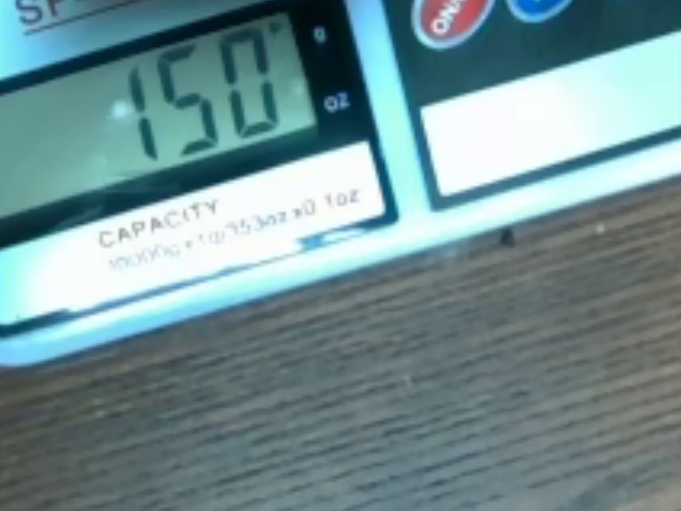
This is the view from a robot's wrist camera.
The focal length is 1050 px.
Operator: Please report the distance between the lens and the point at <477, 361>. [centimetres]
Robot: Looks like 19.0 centimetres.
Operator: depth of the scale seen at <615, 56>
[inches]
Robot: Close to 6.3 inches.
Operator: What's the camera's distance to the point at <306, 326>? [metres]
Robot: Roughly 0.184 metres from the viewpoint.
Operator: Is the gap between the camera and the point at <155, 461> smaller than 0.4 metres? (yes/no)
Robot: Yes.
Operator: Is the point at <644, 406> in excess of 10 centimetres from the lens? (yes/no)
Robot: Yes.
